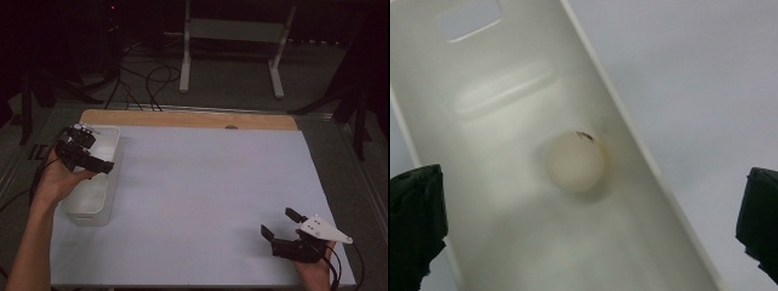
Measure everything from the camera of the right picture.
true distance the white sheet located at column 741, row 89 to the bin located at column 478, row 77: 200 mm
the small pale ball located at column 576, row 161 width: 45 mm
